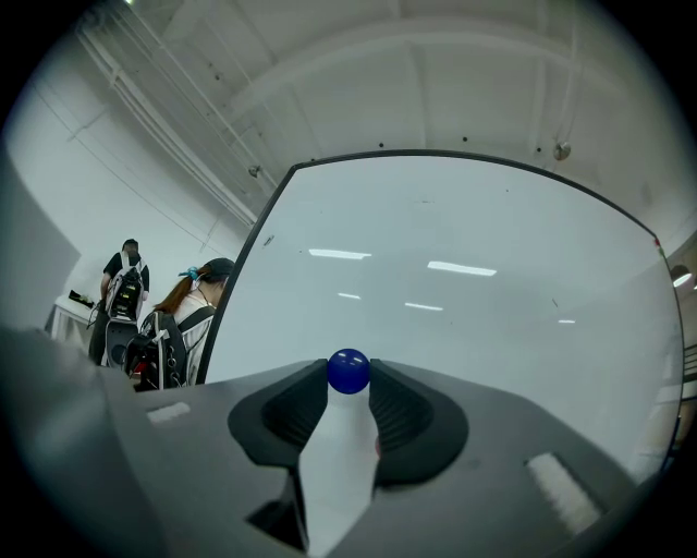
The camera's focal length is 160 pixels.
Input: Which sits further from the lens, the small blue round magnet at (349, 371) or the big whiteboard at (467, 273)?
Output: The big whiteboard, I'd say.
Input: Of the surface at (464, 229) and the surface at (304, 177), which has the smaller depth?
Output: The surface at (464, 229) is in front.
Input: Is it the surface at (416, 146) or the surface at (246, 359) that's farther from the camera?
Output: Farther: the surface at (416, 146)
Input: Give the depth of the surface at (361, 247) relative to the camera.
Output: Roughly 18.4 cm.
